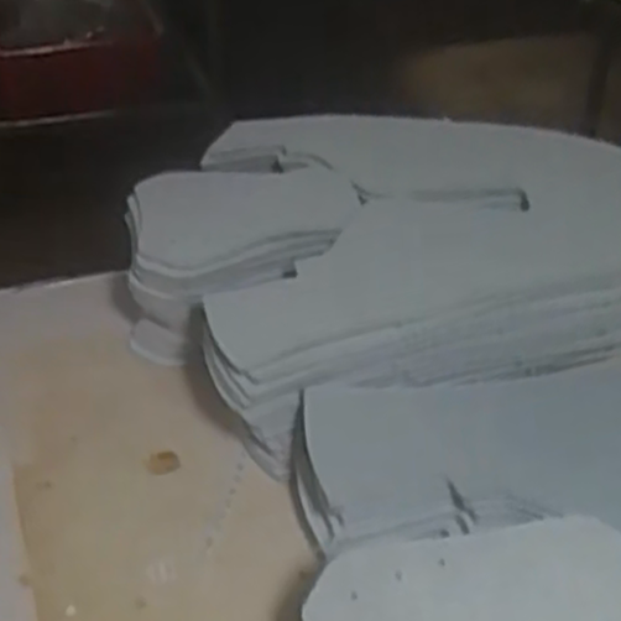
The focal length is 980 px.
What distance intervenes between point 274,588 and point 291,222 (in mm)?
179

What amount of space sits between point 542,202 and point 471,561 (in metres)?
0.22

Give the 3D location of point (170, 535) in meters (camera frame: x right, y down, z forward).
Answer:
(-0.056, 0.090, 0.387)

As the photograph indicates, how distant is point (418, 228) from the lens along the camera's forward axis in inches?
18.38

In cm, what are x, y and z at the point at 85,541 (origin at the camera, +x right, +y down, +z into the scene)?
(-8.8, 9.1, 38.2)

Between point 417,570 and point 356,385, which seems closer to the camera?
point 417,570

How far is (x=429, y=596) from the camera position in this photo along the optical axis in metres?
0.32

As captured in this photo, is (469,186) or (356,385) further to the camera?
(469,186)

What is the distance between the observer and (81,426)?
0.43 meters

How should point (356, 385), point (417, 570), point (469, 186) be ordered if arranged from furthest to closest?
1. point (469, 186)
2. point (356, 385)
3. point (417, 570)

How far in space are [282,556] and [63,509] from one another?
0.301ft

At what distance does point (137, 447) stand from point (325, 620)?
14.0 centimetres

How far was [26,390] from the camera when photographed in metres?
0.45

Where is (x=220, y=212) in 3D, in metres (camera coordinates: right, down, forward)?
(-0.043, -0.047, 0.479)

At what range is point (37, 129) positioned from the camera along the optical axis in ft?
7.76

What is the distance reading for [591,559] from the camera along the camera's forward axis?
335 mm

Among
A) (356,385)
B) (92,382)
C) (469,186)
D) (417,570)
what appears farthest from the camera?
(469,186)

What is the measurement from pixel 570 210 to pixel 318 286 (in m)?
0.14

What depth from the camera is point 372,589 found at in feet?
1.05

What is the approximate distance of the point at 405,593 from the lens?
1.051ft

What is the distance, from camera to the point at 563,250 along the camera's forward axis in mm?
457

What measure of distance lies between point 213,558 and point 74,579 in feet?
0.17
